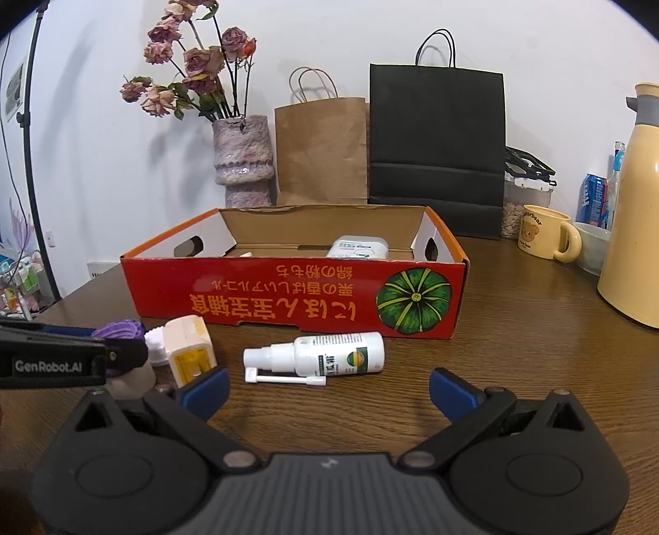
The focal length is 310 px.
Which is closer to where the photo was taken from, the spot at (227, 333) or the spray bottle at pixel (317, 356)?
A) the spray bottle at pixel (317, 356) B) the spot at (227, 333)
A
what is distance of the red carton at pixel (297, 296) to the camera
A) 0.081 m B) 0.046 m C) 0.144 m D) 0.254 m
D
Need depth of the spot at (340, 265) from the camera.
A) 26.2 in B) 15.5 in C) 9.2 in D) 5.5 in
C
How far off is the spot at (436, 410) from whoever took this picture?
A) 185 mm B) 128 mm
A
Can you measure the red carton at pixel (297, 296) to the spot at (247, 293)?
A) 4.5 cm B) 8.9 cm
A
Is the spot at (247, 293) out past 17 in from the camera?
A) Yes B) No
B
